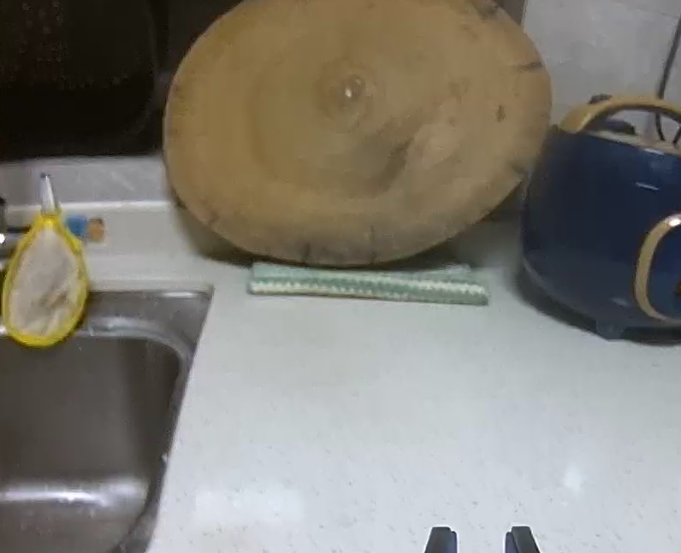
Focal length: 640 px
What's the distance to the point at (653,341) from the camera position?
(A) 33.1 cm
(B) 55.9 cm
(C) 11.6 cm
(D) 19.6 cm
B

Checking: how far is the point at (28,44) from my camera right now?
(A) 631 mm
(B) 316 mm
A

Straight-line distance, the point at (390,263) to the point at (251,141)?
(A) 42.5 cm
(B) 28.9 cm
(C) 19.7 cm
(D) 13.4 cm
C

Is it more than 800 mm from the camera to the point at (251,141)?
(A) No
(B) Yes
A

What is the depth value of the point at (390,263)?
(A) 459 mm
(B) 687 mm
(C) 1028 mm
B

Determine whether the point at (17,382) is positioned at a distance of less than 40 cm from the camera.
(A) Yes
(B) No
B

